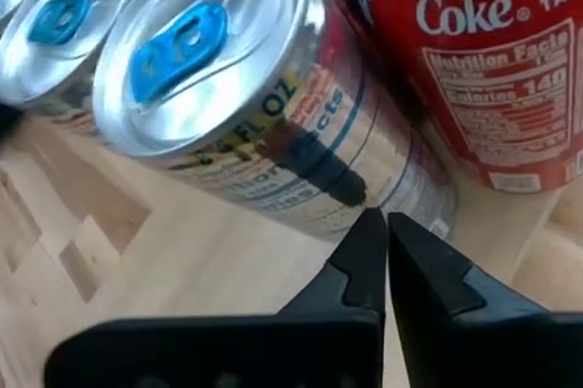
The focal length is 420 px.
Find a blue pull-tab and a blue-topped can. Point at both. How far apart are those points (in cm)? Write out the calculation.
Blue pull-tab: at (182, 48), depth ≈ 8.4 cm
Blue-topped can: at (61, 24), depth ≈ 10.8 cm
Difference in the image plane ≈ 4.3 cm
Depth difference = 10.8 - 8.4 = 2.4 cm
Distance = √(difference in the image plane² + depth difference²) = √(4.3² + 2.4²) = 4.9 cm
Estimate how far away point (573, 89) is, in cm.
10.2
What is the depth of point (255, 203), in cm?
10.7
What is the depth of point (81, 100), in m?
0.10
